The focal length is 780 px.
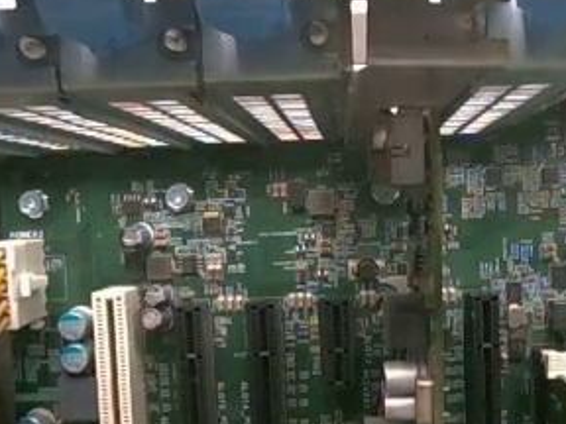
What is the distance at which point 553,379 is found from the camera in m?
0.198

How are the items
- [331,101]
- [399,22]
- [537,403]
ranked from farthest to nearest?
1. [537,403]
2. [331,101]
3. [399,22]

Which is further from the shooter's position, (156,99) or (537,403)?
(537,403)

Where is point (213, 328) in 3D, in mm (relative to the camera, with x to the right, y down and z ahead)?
(-19, 33, 221)

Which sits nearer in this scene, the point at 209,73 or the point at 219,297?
the point at 209,73

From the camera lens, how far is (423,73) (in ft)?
0.376

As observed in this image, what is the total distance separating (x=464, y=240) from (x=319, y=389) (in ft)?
0.196

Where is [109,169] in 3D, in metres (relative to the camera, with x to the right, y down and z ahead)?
(-0.049, -0.012, 0.227)

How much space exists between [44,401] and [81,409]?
0.014 metres

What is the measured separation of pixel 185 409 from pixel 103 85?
0.424 ft

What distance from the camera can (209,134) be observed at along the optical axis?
7.39 inches

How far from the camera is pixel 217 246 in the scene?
0.734ft

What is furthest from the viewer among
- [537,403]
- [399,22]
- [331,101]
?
[537,403]

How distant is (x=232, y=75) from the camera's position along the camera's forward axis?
11.3 cm

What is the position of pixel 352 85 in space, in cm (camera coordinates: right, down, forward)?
(1.1, -2.0, 12.2)

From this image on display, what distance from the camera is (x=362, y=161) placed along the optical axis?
0.220 metres

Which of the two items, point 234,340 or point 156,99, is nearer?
point 156,99

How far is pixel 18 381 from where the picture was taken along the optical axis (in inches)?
9.03

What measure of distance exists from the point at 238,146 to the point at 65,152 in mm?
49

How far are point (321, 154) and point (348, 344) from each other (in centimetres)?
5.4

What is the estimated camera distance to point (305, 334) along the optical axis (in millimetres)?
221

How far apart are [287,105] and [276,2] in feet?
0.123

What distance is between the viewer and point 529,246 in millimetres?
215
